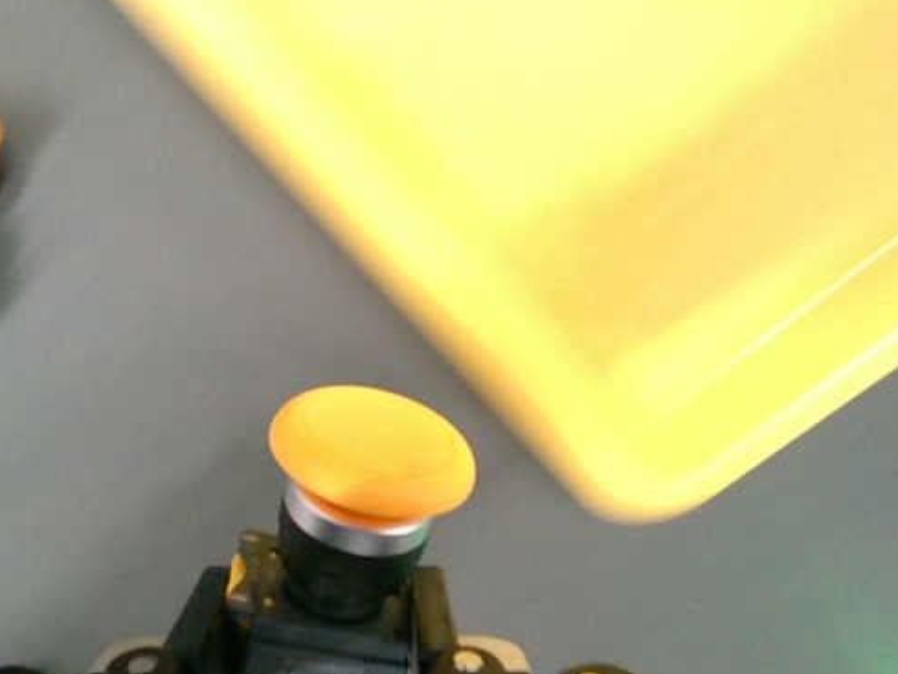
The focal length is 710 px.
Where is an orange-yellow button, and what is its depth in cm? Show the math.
Position in the image: (375, 454)
Endpoints: (279, 412), (469, 494)
Span in the image = sqrt((469 - 279)**2 + (494 - 412)**2) = 207 px
Actual span ~ 3.8 cm
Depth = focal length * actual span / span in the image = 710 * 3.8 / 207 = 13.0 cm
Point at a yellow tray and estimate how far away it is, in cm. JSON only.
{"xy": [625, 153], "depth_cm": 24.8}
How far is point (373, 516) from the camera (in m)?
0.124
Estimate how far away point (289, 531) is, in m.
0.132
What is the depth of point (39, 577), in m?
0.305
